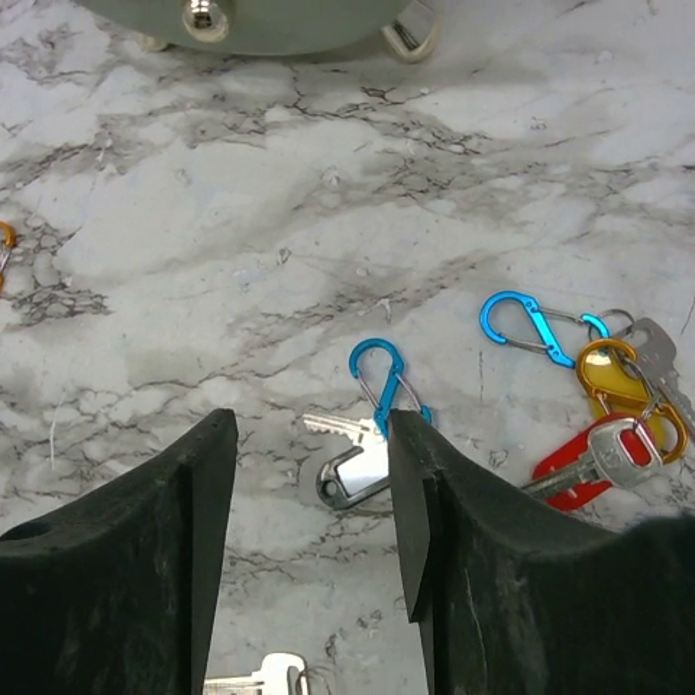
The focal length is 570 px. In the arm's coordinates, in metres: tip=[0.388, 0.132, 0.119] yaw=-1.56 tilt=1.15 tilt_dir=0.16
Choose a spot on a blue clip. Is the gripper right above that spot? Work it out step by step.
Blue clip: at (397, 375)
Where the gripper would land: (396, 447)
Error right in the image ≈ 0.003 m
Error up in the image ≈ 0.029 m
Image right, in the arm's axes = (cos(yaw), sin(yaw)) = (cos(-1.56), sin(-1.56)) = (0.011, -1.000)
Image up, in the arm's axes = (-sin(yaw), cos(yaw)) = (1.000, 0.011)
Move = error right × image right + error up × image up = 0.003 × (0.011, -1.000) + 0.029 × (1.000, 0.011) = (0.029, -0.003) m
New position = tip + move = (0.388, 0.132) + (0.029, -0.003) = (0.417, 0.129) m
Length of the move = √(0.029² + (-0.003)²) = 0.029 m
Lined up (within 0.02 m)? 0.029 ≥ 0.02, so no
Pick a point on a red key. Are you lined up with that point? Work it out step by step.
Red key: at (584, 493)
Where the gripper would land: (396, 447)
Error right in the image ≈ 0.073 m
Error up in the image ≈ -0.021 m
Image right, in the arm's axes = (cos(yaw), sin(yaw)) = (cos(-1.56), sin(-1.56)) = (0.011, -1.000)
Image up, in the arm's axes = (-sin(yaw), cos(yaw)) = (1.000, 0.011)
Move = error right × image right + error up × image up = 0.073 × (0.011, -1.000) + (-0.021) × (1.000, 0.011) = (-0.020, -0.073) m
New position = tip + move = (0.388, 0.132) + (-0.020, -0.073) = (0.368, 0.059) m
Length of the move = √((-0.020)² + (-0.073)²) = 0.076 m
Lined up (within 0.02 m)? 0.076 ≥ 0.02, so no
